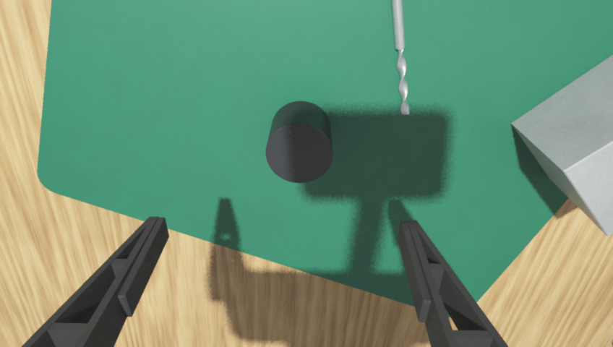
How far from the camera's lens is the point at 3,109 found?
19.3cm

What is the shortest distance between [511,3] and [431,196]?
0.096m

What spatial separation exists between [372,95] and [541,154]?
76 mm

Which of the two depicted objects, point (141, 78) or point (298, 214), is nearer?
point (141, 78)

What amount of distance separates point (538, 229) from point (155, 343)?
25.2 centimetres

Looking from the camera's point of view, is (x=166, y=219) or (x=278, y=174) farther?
(x=166, y=219)

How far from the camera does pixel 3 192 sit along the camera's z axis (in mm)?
217

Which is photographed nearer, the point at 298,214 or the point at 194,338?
the point at 298,214

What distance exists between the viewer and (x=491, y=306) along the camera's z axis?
253 mm

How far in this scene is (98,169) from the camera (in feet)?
0.682

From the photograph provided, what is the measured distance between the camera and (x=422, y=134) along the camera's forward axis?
195mm

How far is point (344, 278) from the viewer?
24.3 centimetres

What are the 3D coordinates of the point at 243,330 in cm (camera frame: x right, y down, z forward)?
(-4.2, 10.4, 26.8)

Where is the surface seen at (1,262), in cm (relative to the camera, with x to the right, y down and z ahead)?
(-18.2, 5.3, 24.2)

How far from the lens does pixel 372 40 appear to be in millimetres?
174

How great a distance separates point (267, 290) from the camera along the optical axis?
250mm

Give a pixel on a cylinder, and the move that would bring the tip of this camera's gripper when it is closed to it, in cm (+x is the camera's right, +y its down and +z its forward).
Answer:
(300, 142), offset (0.6, -3.1, 3.0)

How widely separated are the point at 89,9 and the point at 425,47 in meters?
0.143
